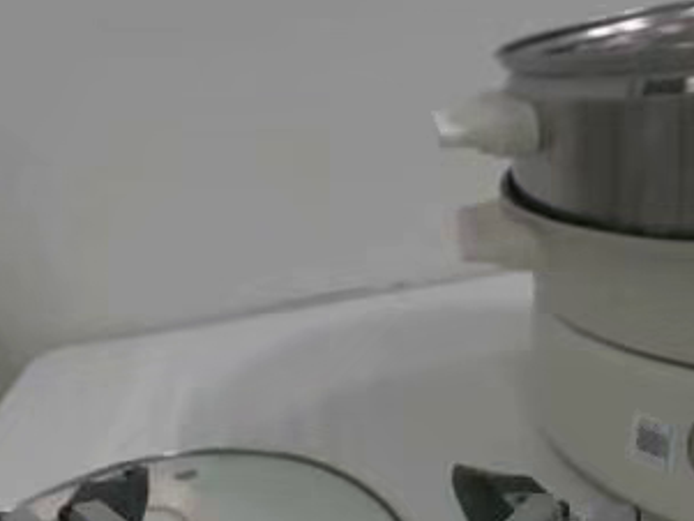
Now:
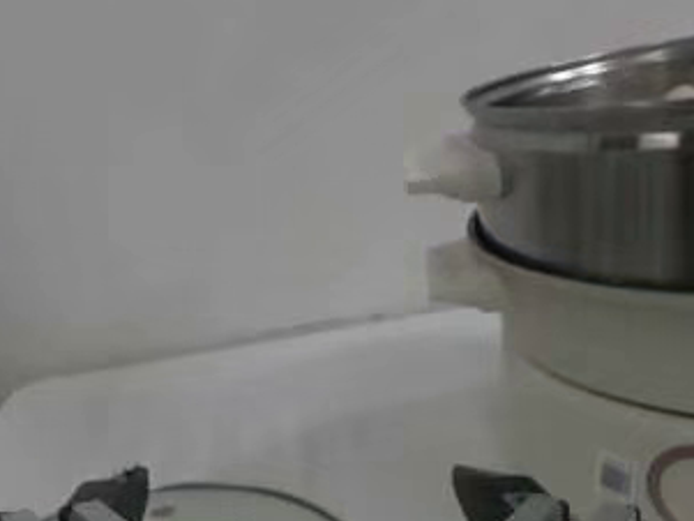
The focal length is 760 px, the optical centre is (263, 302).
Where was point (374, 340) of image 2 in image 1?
[398, 308]
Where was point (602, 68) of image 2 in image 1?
[643, 23]
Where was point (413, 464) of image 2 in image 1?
[440, 431]
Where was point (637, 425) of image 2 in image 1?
[678, 385]
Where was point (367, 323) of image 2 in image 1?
[391, 293]
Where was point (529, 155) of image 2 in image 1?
[567, 104]
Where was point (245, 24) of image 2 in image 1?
out of view
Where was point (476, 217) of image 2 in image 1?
[509, 175]
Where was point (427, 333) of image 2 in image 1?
[453, 302]
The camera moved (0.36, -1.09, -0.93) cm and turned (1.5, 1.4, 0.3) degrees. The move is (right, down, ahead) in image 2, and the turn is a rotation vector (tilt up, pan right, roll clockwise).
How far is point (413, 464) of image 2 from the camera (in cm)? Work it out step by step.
Match in image 1: (440, 431)
Lens distortion: small
With the camera's turn undone = (440, 431) rotated by (-1.5, -1.4, -0.3) degrees = (422, 450)
Disparity in y = 450 − 464 = -14 px
Pixels from centre = 450 − 302 = 148 px
Depth = (focal length × move down − pixels from centre × move ahead) ÷ disparity = (760 × (-1.09) − 148 × (-0.93)) ÷ (-14) = (-828.4 − (-137.64)) ÷ (-14) = -690.76 ÷ (-14) = 49.3 cm
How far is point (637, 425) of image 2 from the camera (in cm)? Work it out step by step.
Match in image 1: (678, 385)
Lens distortion: small
With the camera's turn undone = (678, 385) rotated by (-1.5, -1.4, -0.3) degrees = (656, 402)
Disparity in y = 402 − 425 = -23 px
Pixels from centre = 402 − 302 = 100 px
Depth = (focal length × move down − pixels from centre × move ahead) ÷ disparity = (760 × (-1.09) − 100 × (-0.93)) ÷ (-23) = (-828.4 − (-93)) ÷ (-23) = -735.4 ÷ (-23) = 32.0 cm
